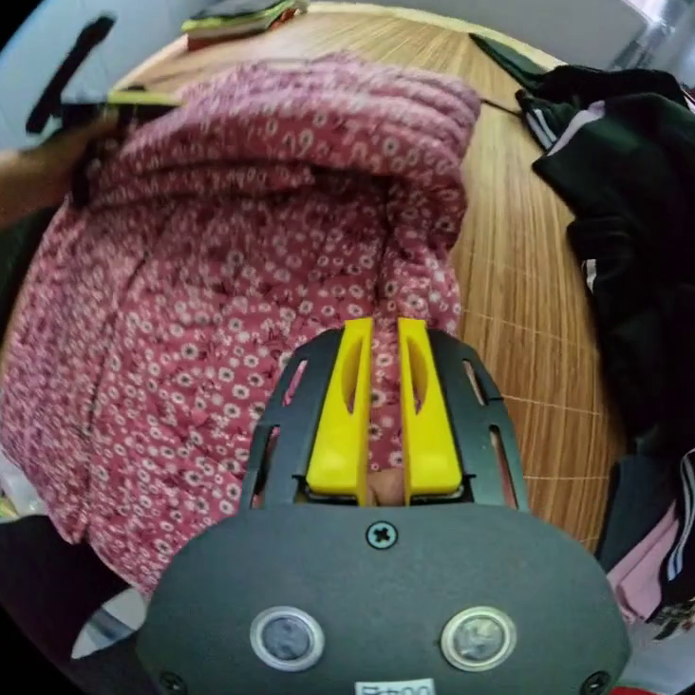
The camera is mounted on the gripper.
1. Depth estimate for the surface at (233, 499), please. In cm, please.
Approx. 15.3 centimetres.
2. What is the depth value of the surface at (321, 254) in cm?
Approx. 18.4 centimetres.
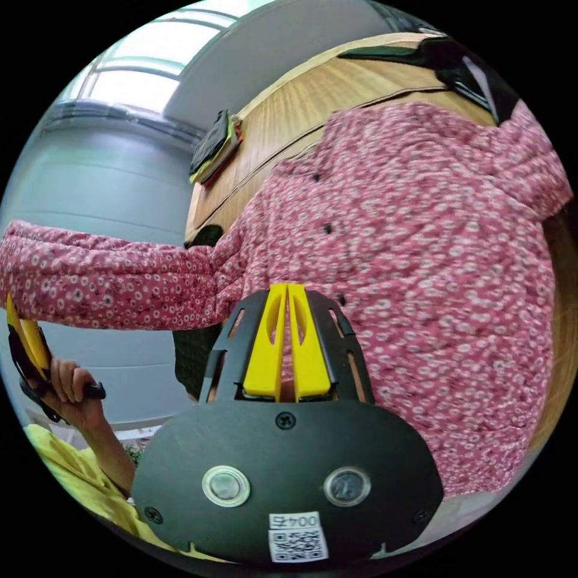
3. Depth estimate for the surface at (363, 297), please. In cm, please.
Approx. 19.0 centimetres.
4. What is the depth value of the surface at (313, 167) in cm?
Approx. 24.2 centimetres.
